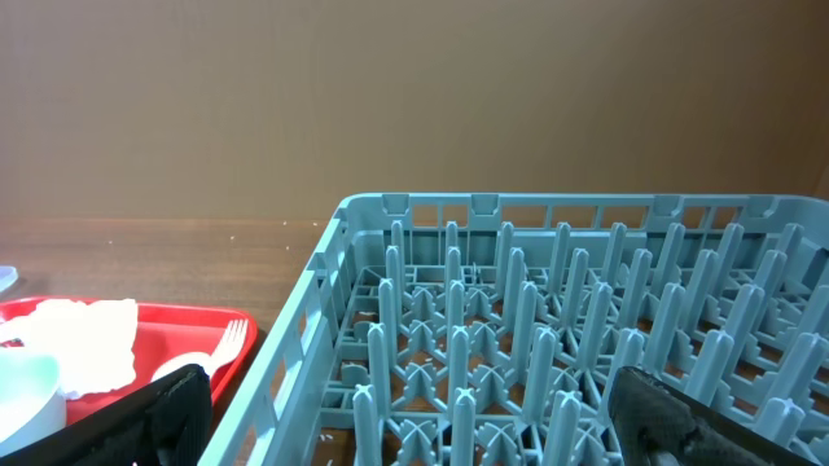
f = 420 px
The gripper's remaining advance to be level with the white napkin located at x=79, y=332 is 21.6 cm.
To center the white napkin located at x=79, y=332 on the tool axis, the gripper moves 28.6 cm left and 15.6 cm down.
